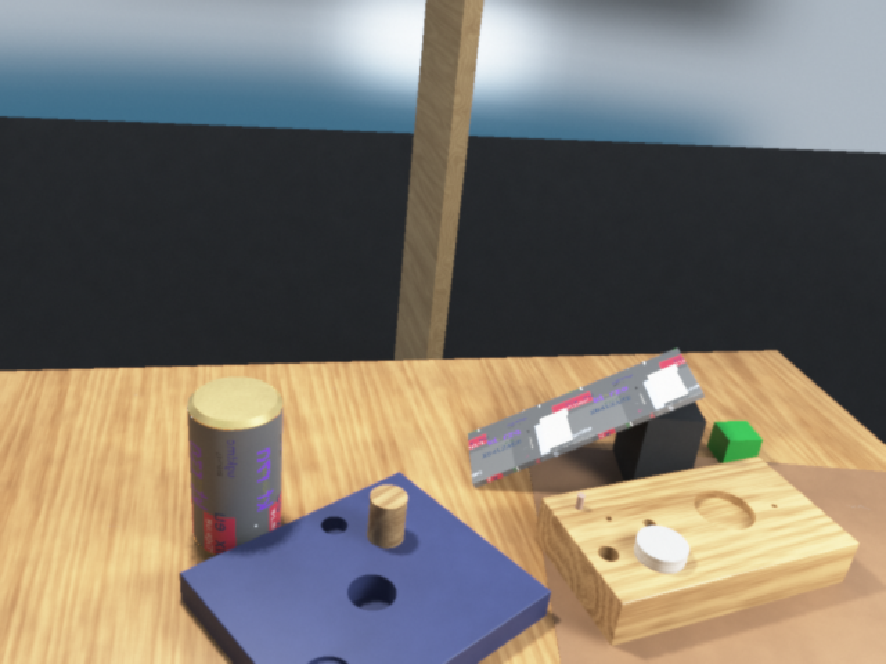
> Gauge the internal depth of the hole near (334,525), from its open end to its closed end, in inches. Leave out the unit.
0.5
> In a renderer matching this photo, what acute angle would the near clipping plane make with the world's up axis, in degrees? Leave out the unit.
27
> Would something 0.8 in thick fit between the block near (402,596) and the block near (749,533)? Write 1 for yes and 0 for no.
1
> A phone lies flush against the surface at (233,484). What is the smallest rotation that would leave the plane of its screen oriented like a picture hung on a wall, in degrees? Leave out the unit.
0
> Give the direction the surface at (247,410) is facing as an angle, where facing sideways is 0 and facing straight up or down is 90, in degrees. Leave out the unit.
90
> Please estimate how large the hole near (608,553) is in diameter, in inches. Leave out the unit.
0.6
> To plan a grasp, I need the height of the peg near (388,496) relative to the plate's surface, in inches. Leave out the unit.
1.4
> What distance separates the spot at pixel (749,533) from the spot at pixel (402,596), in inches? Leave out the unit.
10.8
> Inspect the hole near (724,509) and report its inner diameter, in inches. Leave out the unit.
1.9
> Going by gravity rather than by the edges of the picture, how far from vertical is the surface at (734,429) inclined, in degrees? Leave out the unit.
90
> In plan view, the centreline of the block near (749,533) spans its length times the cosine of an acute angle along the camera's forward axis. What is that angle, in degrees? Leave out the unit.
65
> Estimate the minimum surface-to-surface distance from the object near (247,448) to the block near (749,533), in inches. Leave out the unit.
7.9
